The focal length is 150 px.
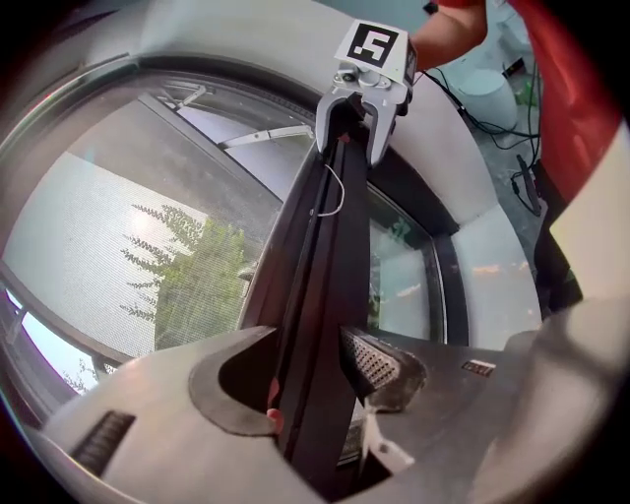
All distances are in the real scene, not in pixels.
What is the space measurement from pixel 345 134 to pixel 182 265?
0.48 metres

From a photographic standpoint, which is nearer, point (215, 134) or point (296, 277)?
point (296, 277)

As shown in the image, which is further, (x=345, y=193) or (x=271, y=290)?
(x=345, y=193)

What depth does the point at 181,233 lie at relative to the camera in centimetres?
32.2

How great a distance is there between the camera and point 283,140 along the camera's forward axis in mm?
379

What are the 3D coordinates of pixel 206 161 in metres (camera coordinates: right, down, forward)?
(-0.362, -0.306, 0.394)

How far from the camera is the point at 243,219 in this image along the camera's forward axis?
0.47 meters

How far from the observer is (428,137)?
1.031 ft

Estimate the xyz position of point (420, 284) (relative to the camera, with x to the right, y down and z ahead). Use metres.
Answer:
(0.500, 0.153, 0.599)

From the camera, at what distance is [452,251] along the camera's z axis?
527 mm

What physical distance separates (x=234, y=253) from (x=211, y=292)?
0.14 m

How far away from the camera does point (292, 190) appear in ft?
0.43

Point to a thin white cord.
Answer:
(342, 200)

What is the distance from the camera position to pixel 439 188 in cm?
43.1

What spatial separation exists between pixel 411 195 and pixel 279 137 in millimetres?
502

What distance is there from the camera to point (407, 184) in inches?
17.88

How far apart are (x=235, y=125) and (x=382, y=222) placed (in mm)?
663

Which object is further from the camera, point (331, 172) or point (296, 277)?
point (331, 172)
